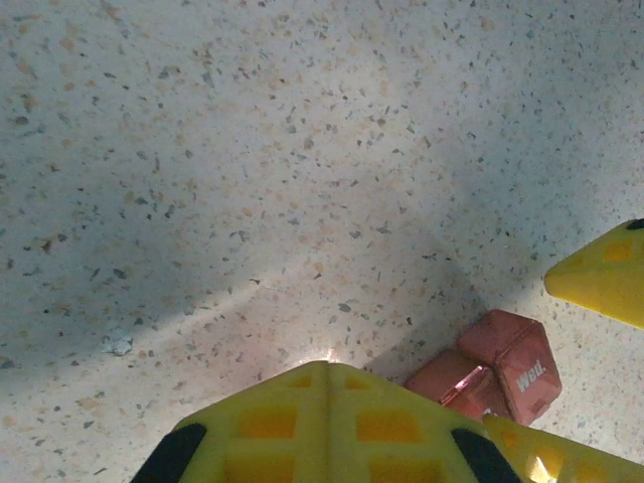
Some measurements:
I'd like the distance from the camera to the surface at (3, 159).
Estimated at 9.7 centimeters.
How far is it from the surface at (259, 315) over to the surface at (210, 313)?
They're about 1.5 centimeters apart.
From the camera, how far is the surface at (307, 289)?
That's 13.4 centimeters.
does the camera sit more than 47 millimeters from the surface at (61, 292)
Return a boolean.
True
